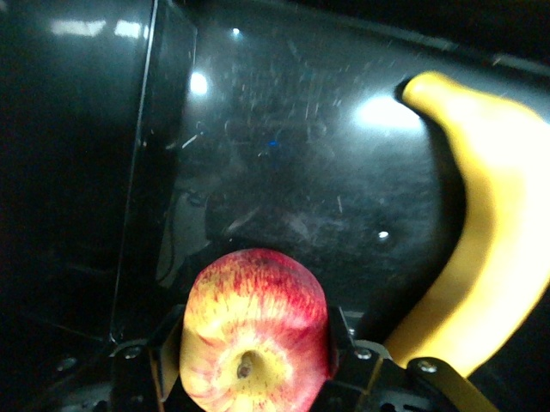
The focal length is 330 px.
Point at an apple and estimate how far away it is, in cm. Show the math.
Position in the image: (254, 354)
Opposite edges: (183, 330), (327, 330)
Apparent span = 327 − 183 = 144 px
Real span ≈ 5.9 cm
Depth = focal length × real span / apparent span = 330 × 5.9 / 144 = 13.5 cm
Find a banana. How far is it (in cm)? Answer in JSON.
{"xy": [491, 282], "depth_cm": 15.9}
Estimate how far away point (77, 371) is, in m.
0.107
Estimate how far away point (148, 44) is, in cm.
17.2
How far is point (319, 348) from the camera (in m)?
0.135
